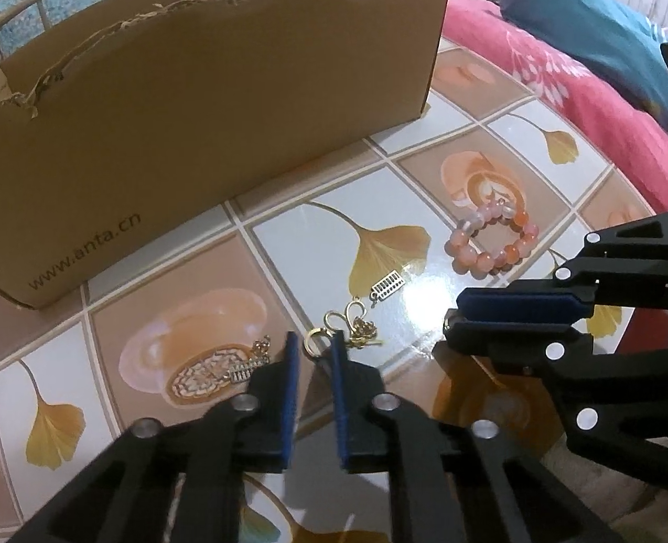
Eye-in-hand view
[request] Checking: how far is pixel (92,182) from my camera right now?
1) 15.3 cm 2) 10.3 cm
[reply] 2
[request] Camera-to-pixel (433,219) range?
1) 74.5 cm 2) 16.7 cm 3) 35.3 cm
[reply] 2
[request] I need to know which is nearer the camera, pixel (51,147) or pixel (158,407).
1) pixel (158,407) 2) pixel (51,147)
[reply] 2
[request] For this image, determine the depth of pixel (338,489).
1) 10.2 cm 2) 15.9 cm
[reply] 1
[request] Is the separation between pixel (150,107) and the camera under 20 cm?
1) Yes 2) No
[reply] 1
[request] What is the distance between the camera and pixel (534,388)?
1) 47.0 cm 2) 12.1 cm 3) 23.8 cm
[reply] 2
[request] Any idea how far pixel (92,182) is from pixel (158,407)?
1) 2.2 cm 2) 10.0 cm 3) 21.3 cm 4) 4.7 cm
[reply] 2
